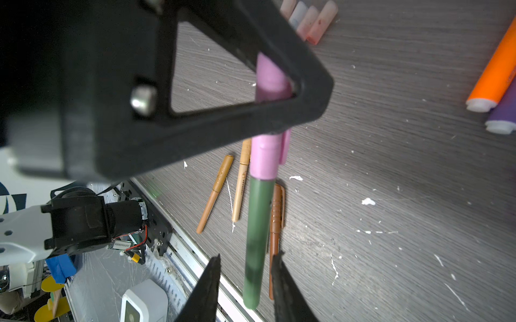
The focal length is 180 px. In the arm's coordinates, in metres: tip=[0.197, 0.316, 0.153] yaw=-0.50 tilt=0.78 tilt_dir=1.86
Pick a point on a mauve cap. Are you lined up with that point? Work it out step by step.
Mauve cap: pixel (265, 158)
Where the gripper would land if it went straight down: (249, 262)
Offset right in the picture ≈ 0.019 m
Offset up in the picture ≈ 0.051 m
Picture right, in the arm's axes = (cos(yaw), sin(yaw)) = (cos(-0.50), sin(-0.50)) = (0.878, -0.479)
Picture up, in the arm's axes = (-sin(yaw), cos(yaw)) = (0.479, 0.878)
Move = offset right × picture right + offset up × picture up = 0.019 × (0.878, -0.479) + 0.051 × (0.479, 0.878) = (0.041, 0.036) m
Goal = tip + move = (0.197, 0.316) + (0.041, 0.036) = (0.238, 0.352) m
Length of the move = √(0.041² + 0.036²) = 0.055 m
Lined up (within 0.02 m)? 0.055 ≥ 0.02, so no
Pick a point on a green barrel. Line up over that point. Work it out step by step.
Green barrel: pixel (258, 218)
Where the gripper would land if it went straight down: (249, 262)
Offset right in the picture ≈ 0.010 m
Offset up in the picture ≈ 0.025 m
Picture right, in the arm's axes = (cos(yaw), sin(yaw)) = (cos(-0.50), sin(-0.50)) = (0.878, -0.479)
Picture up, in the arm's axes = (-sin(yaw), cos(yaw)) = (0.479, 0.878)
Move = offset right × picture right + offset up × picture up = 0.010 × (0.878, -0.479) + 0.025 × (0.479, 0.878) = (0.021, 0.017) m
Goal = tip + move = (0.197, 0.316) + (0.021, 0.017) = (0.218, 0.333) m
Length of the move = √(0.021² + 0.017²) = 0.027 m
Lined up already (within 0.02 m)? 0.027 ≥ 0.02, so no
